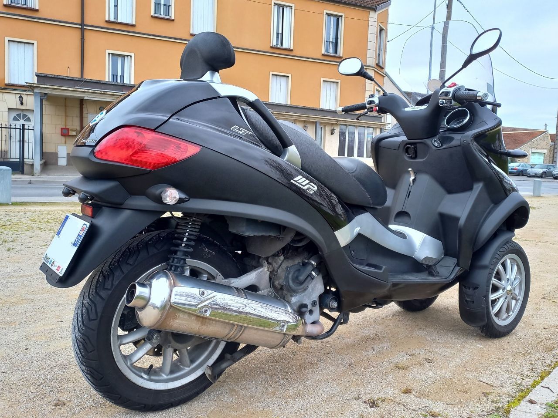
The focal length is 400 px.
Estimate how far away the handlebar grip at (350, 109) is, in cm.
202.5
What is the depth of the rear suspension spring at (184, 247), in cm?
108.5
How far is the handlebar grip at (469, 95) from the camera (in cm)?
152.2
